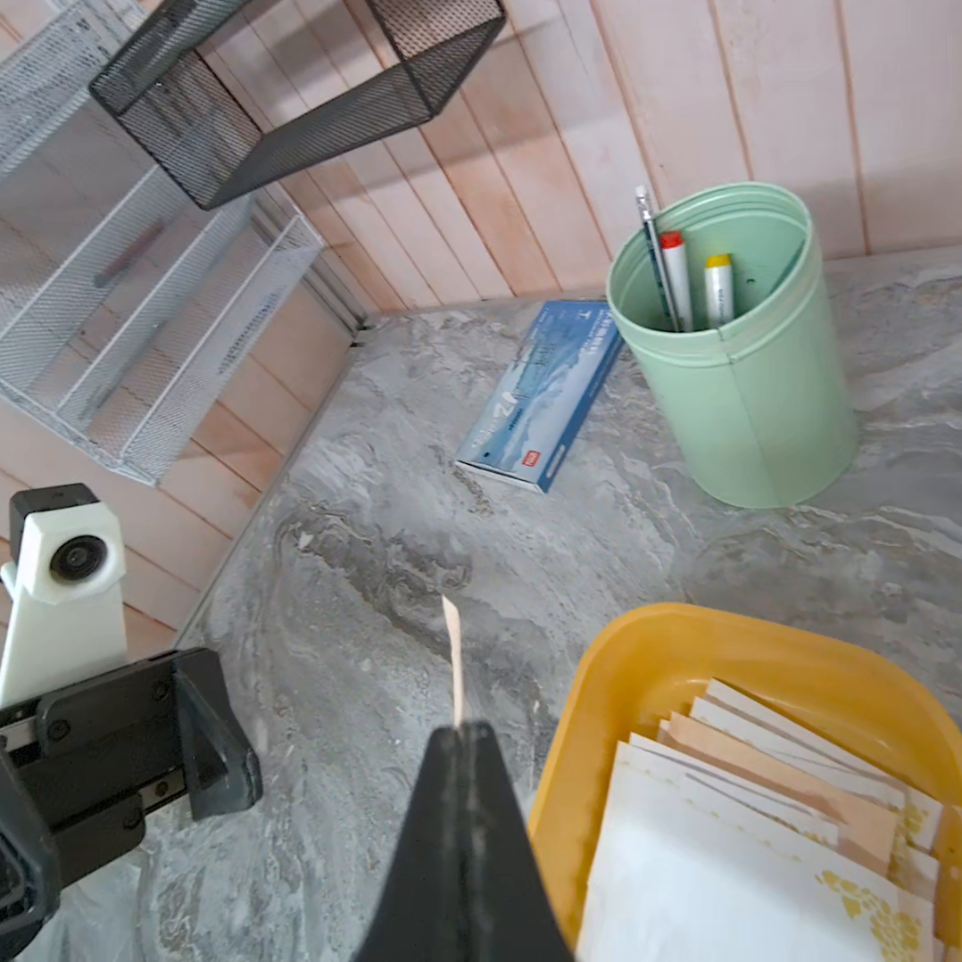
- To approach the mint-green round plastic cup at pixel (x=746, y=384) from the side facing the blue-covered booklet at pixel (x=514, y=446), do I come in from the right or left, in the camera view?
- left
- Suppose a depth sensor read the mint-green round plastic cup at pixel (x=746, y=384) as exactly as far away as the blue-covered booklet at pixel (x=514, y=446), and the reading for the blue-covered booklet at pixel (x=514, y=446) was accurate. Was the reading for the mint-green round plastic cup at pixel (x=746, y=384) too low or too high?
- too high
